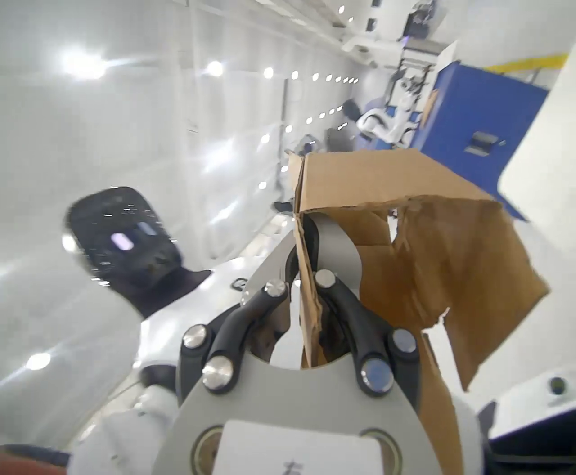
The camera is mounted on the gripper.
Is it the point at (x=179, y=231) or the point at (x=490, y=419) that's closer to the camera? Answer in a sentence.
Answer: Of the point at (x=179, y=231) and the point at (x=490, y=419), the shallower in depth is the point at (x=490, y=419).
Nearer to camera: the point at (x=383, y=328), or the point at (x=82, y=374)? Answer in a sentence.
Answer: Comparing the point at (x=383, y=328) with the point at (x=82, y=374), the nearer to the camera is the point at (x=383, y=328).
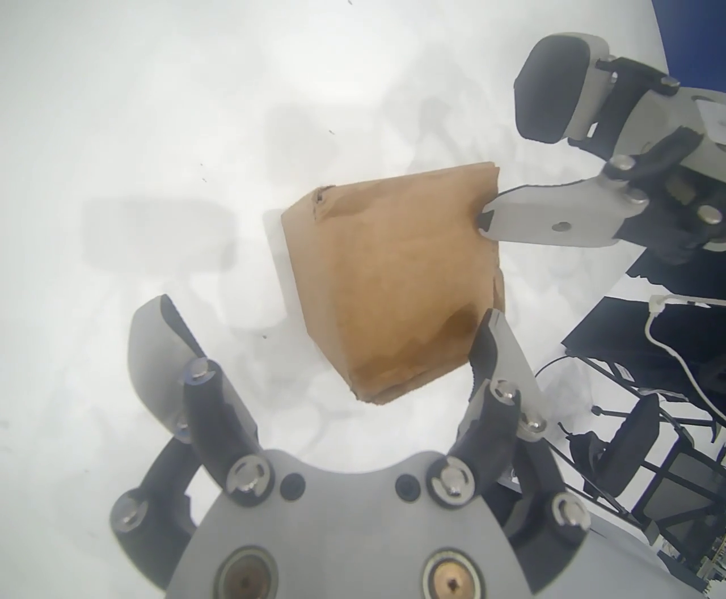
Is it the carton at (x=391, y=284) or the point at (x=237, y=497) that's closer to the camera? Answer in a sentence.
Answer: Of the carton at (x=391, y=284) and the point at (x=237, y=497), the shallower in depth is the point at (x=237, y=497).
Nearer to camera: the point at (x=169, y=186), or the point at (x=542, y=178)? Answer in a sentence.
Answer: Comparing the point at (x=169, y=186) with the point at (x=542, y=178), the nearer to the camera is the point at (x=169, y=186).
